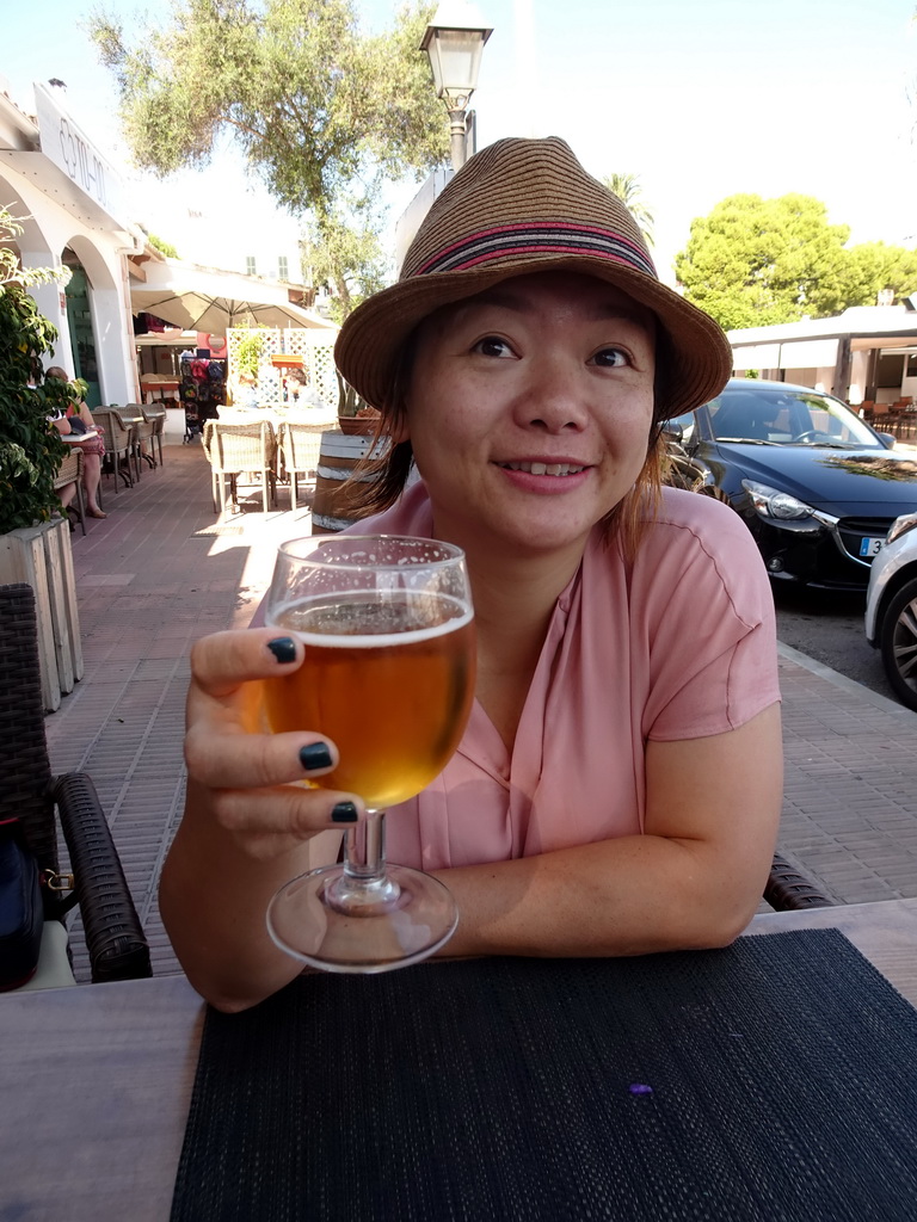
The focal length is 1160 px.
Which is the far one, point 570,298 or point 548,1016? Tell me briefly.
=> The more distant is point 570,298.
How far does the pink blouse at 601,689 sit from the straw fedora hat at 522,240? Tell me briefly.
=> I get 289 mm.
Let me know the depth of the pink blouse. Tell me briefly.
=> Its depth is about 768 mm.
Distance of point 654,520 relative to point 553,499? Tell me briefly.
=> Straight line: 127 mm.
the depth at the straw fedora hat at 522,240? Tell me briefly.
=> 674 mm from the camera.
point 654,520 further than 1000 mm from cam
Write 1 for yes and 0 for no.
=> 0
Determine the distance from point 570,298 to point 548,1016. Tell me briefly.
=> Best guess: 408 mm.
Distance of point 553,499 from camera < 1000 mm? Write 1 for yes and 0 for no.
=> 1
